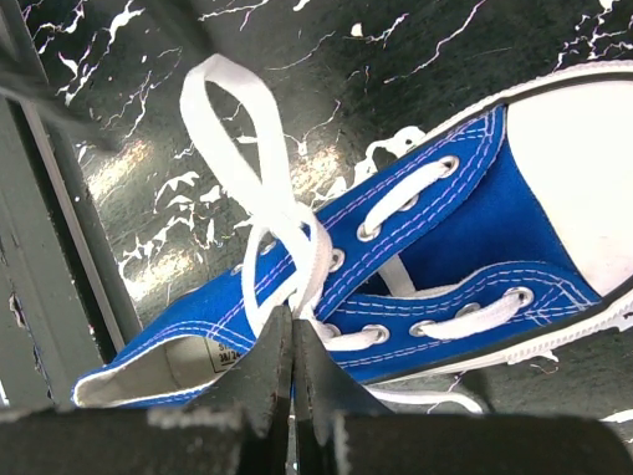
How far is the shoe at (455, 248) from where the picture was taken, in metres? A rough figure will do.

~0.17 m

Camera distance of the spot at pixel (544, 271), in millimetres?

~154 mm

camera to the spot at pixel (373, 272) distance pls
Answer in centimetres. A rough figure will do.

~16 cm

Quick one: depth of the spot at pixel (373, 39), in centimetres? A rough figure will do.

~22 cm

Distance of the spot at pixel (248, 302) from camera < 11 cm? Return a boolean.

false

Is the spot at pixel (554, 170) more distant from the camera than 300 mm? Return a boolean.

false

